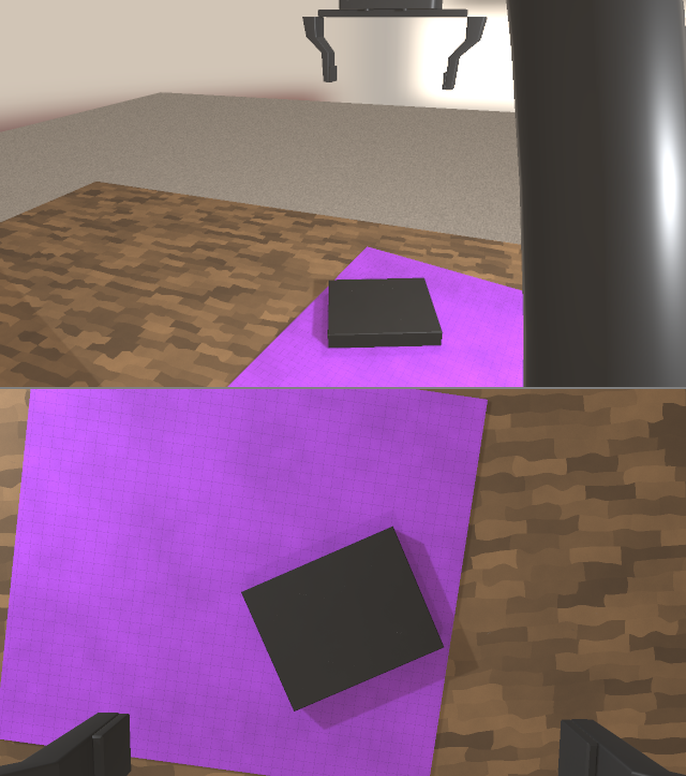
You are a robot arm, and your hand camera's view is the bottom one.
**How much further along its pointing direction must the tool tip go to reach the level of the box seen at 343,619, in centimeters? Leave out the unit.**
26

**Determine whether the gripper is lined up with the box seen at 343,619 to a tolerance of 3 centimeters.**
Yes

